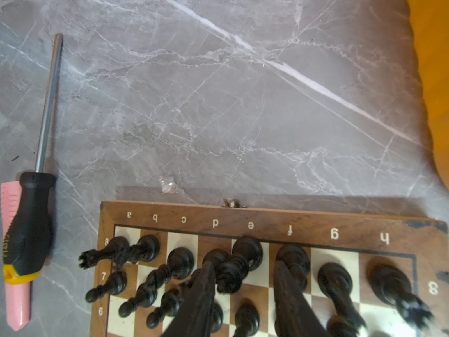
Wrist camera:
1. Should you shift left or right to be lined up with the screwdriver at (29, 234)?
Left.
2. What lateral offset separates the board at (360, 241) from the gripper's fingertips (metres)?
Right 0.067 m.
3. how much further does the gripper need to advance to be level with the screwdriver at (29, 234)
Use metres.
0.072 m.
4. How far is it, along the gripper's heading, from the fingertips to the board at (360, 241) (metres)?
0.016 m.
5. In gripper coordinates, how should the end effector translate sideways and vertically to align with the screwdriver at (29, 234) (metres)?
Left 0.200 m, down 0.046 m.
